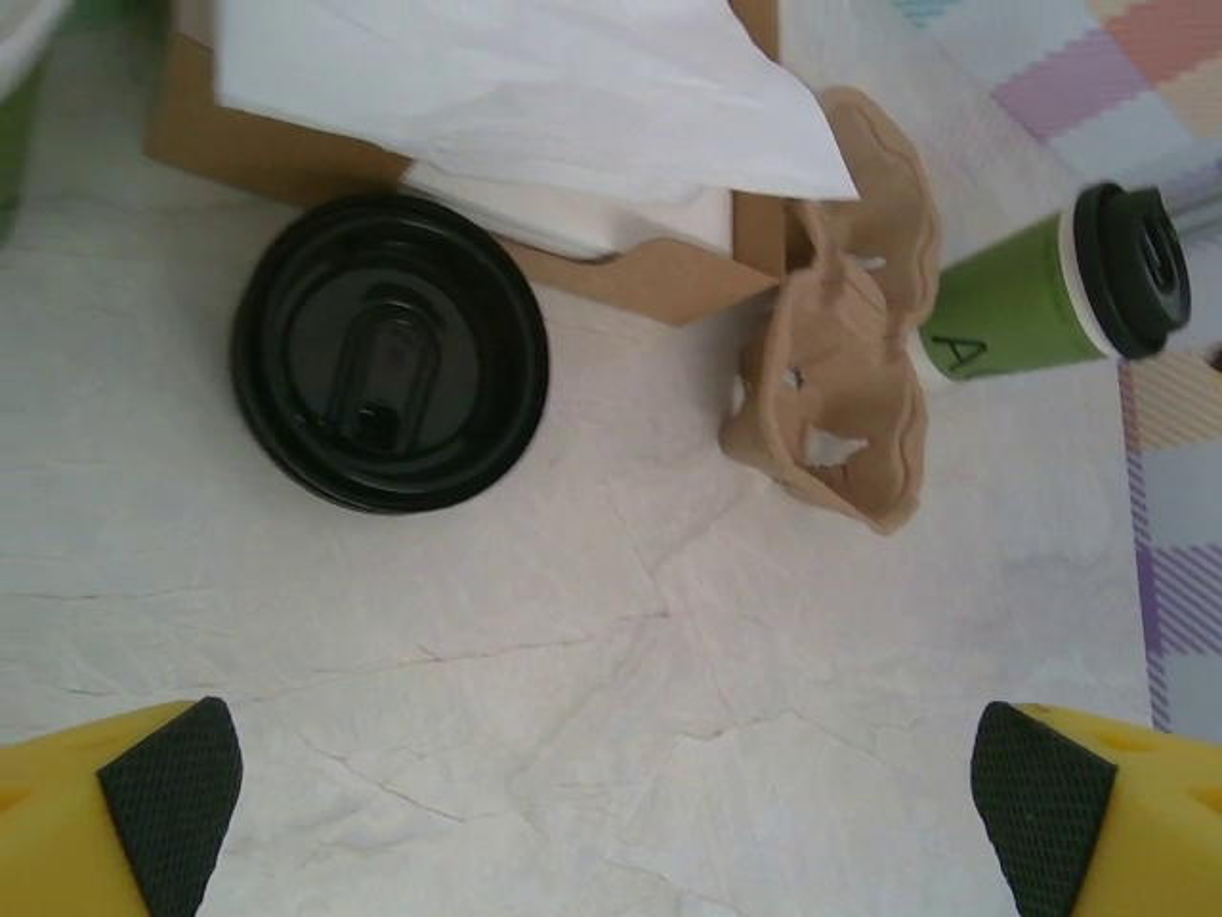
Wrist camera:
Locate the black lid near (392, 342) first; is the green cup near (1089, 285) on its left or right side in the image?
right
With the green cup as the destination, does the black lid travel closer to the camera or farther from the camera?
farther
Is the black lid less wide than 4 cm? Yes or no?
no
